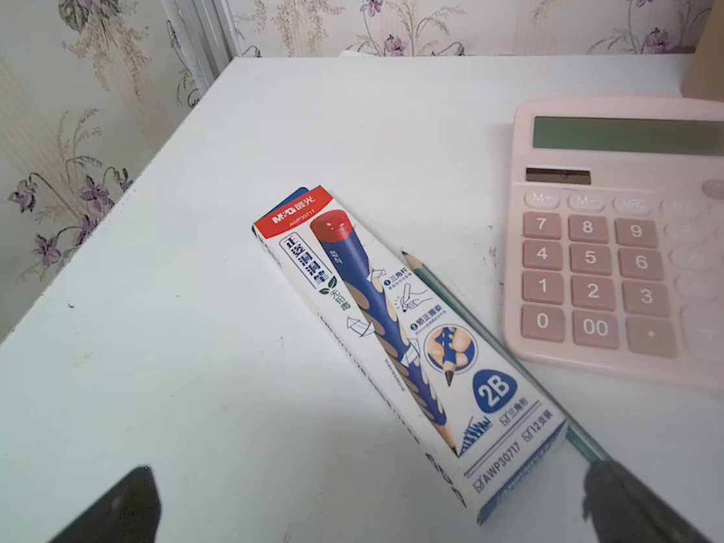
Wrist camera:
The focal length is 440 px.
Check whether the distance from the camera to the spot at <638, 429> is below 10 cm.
no

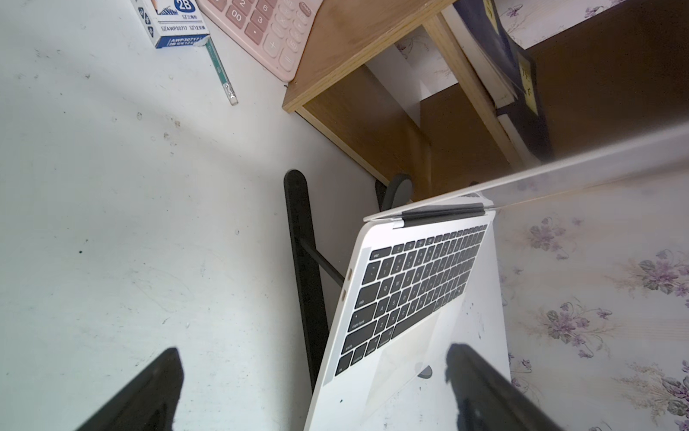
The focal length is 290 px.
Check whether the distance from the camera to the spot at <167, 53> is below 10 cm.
no

